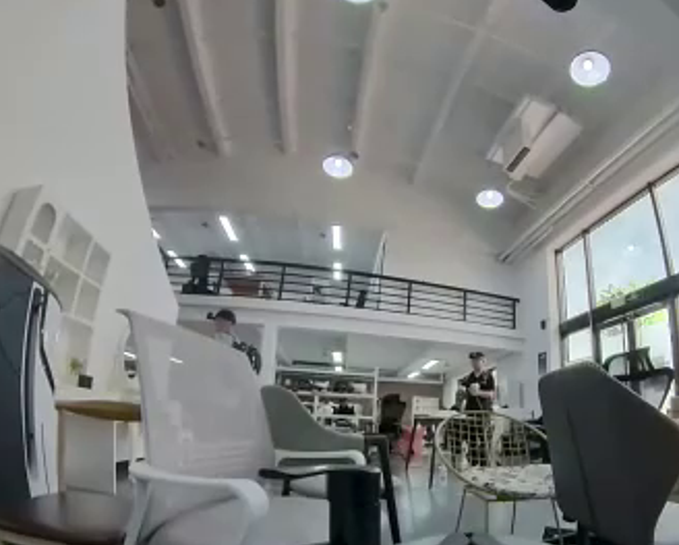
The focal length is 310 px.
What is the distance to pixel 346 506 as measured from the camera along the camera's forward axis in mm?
190

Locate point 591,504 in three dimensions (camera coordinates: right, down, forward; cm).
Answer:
(51.1, 47.7, 38.2)

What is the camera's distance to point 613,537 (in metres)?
0.29

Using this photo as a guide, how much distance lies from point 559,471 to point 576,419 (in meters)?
0.18

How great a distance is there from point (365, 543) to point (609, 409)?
21.03 inches

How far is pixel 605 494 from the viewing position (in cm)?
34.8

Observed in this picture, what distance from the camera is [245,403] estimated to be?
88.7 cm

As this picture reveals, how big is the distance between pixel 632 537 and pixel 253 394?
105.0 cm

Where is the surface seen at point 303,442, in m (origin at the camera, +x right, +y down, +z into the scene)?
(-0.147, 0.527, 0.944)

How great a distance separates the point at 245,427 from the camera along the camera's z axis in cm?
83.4

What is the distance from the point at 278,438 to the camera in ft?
3.16

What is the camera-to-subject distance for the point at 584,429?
44.3 cm

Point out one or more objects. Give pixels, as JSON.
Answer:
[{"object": "mezzanine railing", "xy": [350, 278]}]

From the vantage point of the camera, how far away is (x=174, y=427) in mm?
609
